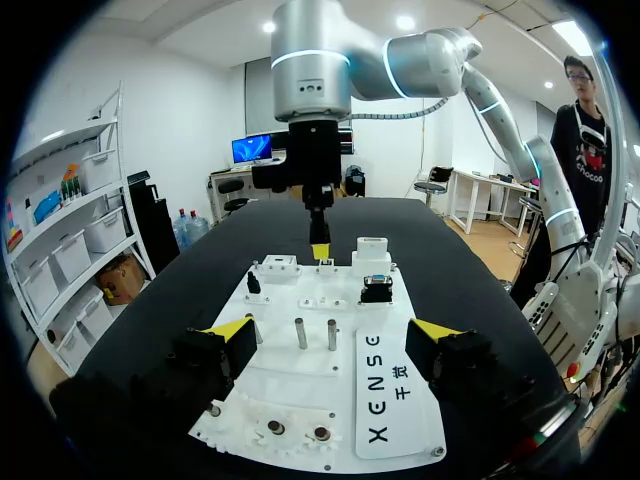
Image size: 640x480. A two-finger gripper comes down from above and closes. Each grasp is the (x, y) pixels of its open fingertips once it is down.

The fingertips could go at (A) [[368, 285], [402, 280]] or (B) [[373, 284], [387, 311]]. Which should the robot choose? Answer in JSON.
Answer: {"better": "B", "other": "misses"}

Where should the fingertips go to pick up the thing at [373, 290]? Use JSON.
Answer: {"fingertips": [[360, 285], [392, 310]]}

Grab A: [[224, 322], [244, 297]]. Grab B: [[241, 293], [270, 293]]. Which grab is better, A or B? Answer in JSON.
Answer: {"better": "B", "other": "misses"}

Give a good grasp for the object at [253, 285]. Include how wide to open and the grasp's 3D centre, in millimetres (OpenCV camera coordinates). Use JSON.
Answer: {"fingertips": [[248, 304], [262, 282]], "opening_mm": 52, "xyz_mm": [-101, 66, 270]}

